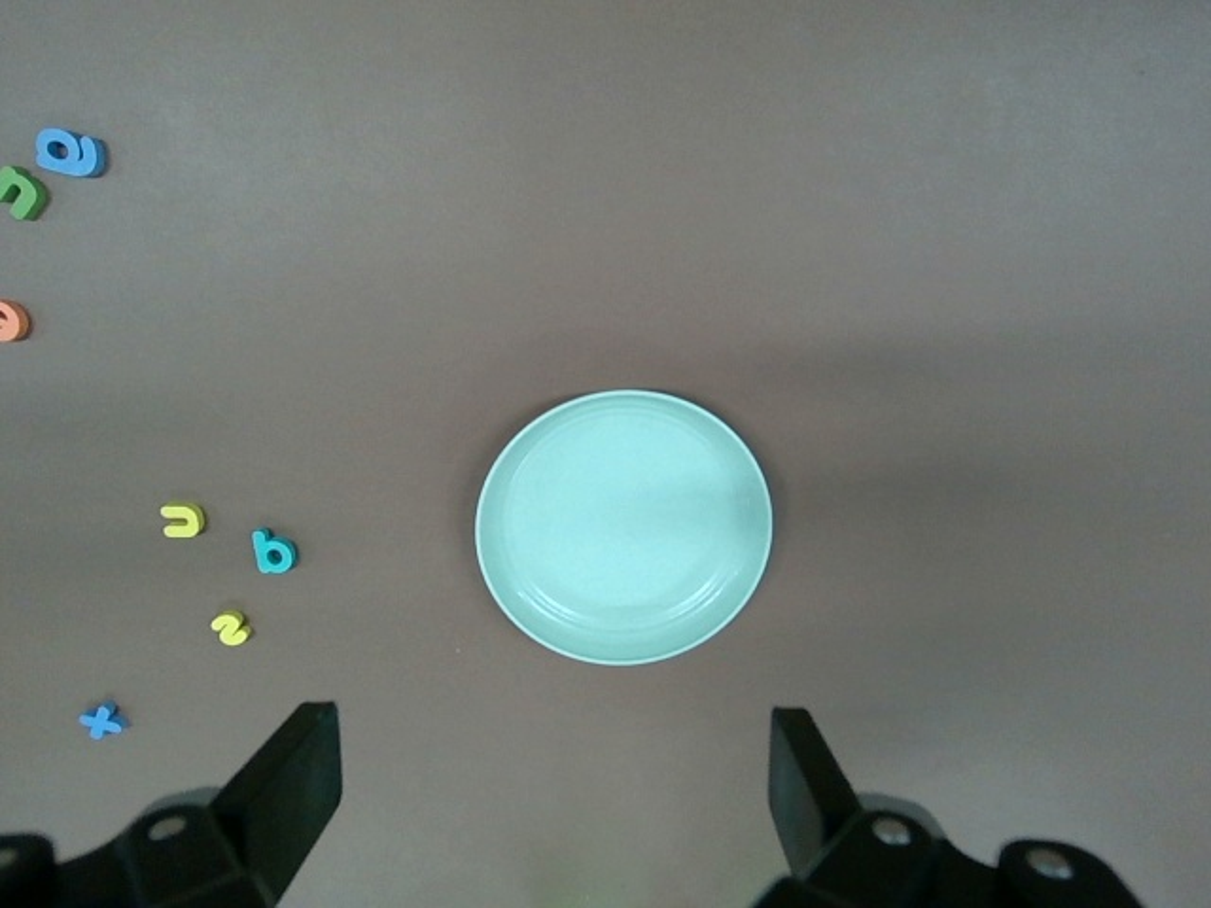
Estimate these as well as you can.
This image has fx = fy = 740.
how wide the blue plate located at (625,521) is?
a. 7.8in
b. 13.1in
a.
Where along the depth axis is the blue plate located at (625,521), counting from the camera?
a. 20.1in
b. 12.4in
a.
